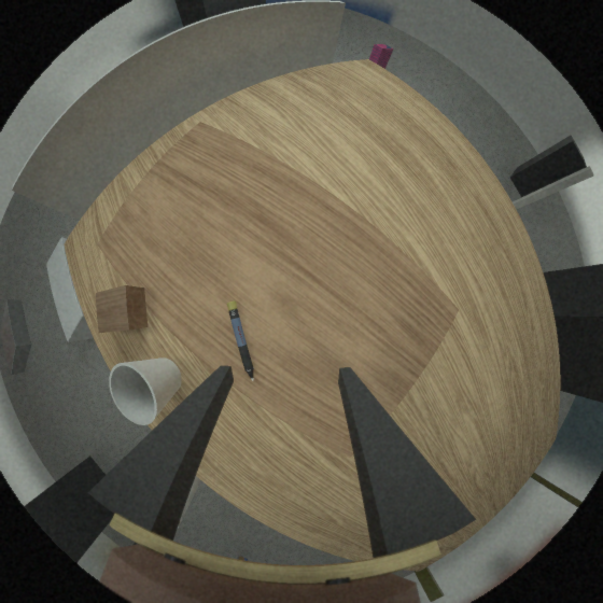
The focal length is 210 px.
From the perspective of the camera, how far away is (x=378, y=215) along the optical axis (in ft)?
0.848

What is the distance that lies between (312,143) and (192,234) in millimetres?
215

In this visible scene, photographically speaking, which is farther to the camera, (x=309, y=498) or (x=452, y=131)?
(x=452, y=131)

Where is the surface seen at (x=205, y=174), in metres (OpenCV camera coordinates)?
(-0.137, -0.179, 0.247)

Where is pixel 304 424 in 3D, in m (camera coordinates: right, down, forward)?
(0.003, 0.159, 0.246)

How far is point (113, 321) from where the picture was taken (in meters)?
0.195

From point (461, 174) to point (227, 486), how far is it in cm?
67.2

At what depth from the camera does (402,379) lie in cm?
25.5

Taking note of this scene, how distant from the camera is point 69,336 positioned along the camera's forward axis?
67.5 cm

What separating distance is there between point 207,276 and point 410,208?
292 mm

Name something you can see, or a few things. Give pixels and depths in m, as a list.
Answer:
- block [121, 309]: 0.196 m
- cup [138, 392]: 0.196 m
- marker [240, 338]: 0.234 m

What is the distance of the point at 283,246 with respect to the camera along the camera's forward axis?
9.85 inches

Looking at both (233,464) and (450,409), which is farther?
(450,409)

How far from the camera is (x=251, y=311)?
24.6 cm

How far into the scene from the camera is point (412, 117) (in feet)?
0.888

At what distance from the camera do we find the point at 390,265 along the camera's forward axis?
25.7 centimetres

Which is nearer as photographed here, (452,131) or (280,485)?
(280,485)

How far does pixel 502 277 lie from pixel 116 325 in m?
0.608
